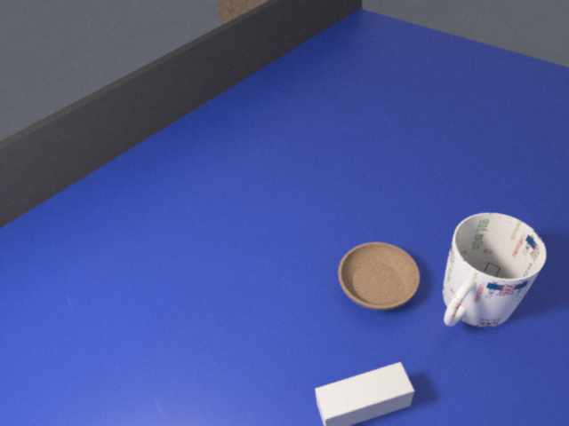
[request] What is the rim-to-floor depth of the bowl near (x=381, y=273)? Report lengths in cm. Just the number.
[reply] 2.0
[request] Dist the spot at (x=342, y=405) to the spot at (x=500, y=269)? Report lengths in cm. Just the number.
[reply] 26.4
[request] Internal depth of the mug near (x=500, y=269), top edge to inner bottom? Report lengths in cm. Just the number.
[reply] 10.0
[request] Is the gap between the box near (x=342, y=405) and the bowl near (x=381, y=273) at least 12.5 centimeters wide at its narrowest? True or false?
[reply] False.
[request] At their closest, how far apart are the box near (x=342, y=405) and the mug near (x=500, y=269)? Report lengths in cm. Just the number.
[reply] 6.7
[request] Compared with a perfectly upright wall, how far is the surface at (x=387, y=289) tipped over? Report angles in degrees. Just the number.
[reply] 90
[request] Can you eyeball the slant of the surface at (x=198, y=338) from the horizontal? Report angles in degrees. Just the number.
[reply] 0
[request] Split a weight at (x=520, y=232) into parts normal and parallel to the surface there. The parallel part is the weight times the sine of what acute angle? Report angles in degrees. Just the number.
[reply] 89
